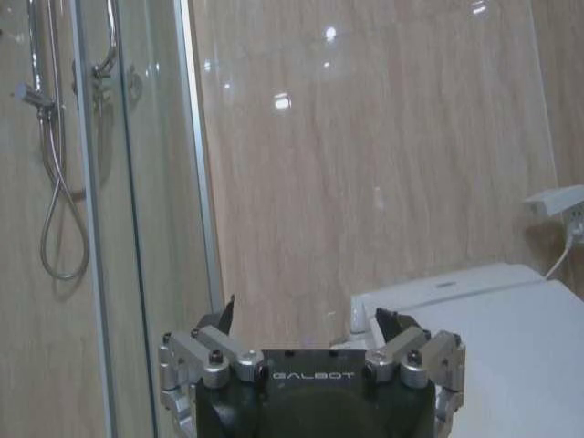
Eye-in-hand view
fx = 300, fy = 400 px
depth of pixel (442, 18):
38.5 in
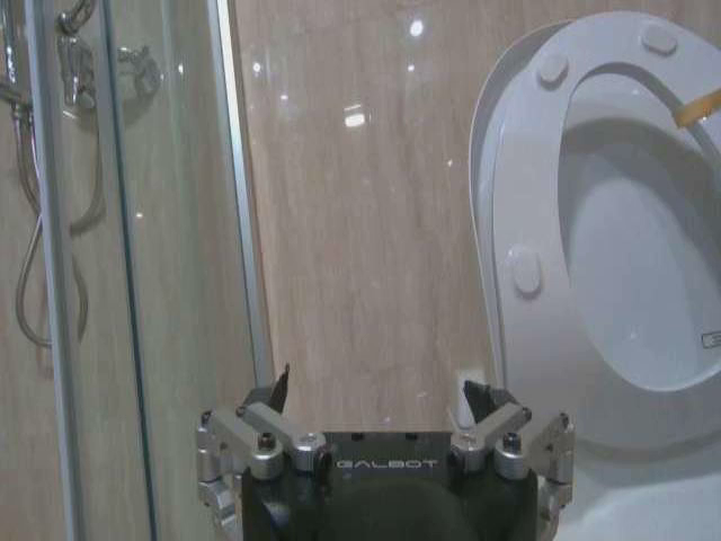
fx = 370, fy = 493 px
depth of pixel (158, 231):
21.7 in
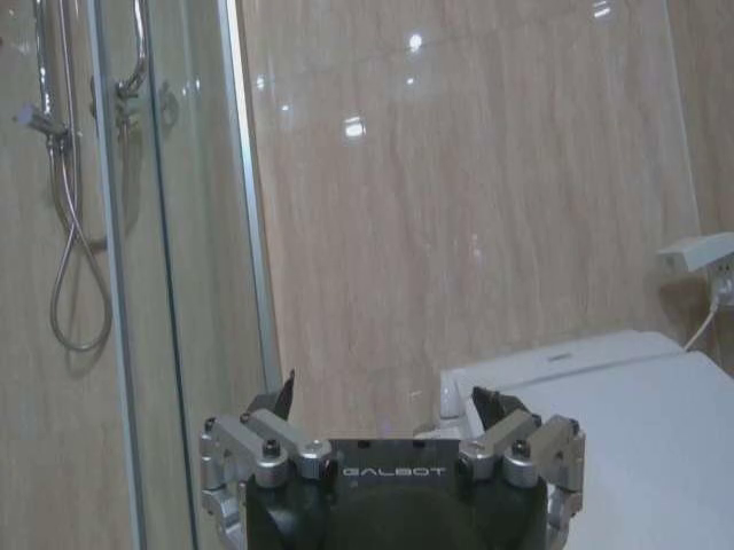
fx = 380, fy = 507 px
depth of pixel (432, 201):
37.6 in
